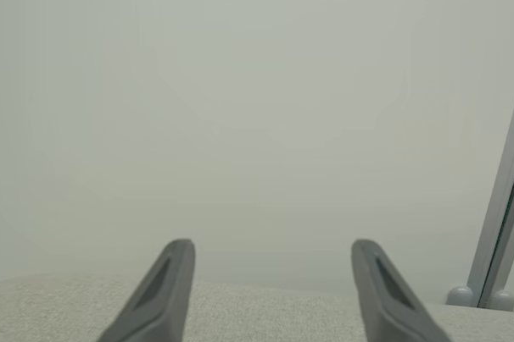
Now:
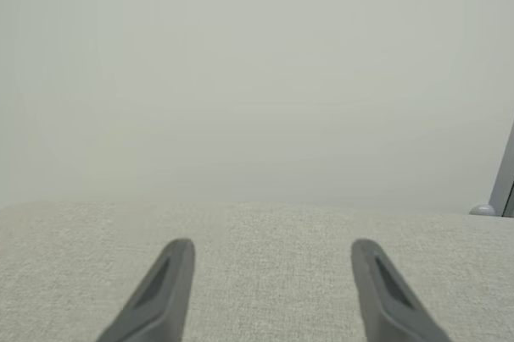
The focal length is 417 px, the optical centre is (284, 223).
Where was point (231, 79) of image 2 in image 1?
[223, 161]
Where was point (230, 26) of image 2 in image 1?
[224, 115]
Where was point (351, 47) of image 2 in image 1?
[336, 138]
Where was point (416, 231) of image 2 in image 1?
hidden
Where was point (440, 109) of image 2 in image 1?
[419, 196]
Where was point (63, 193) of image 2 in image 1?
[51, 260]
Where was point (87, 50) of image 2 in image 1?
[88, 129]
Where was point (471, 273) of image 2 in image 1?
out of view
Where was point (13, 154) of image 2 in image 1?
[5, 220]
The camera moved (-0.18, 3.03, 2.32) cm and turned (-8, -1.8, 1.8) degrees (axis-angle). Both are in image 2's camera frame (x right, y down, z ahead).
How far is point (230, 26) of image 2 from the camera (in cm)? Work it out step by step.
In image 1: (224, 115)
Lens distortion: small
With the camera's turn undone = (224, 115) rotated by (8, 1.8, -1.8) degrees = (230, 53)
Parallax in y = 53 - 26 = 27 px
Pixels from centre = 53 - 223 = -170 px
Depth = (focal length · move down - pixels from centre · move ahead) / parallax = (417 · 3.03 - (-170) · 2.32) / 27 = (1263.51 - (-394.4)) / 27 = 1657.91 / 27 = 61.4 cm
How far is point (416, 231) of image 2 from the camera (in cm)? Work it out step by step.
In image 1: hidden, so can't triangulate
Depth ≈ 37.0 cm
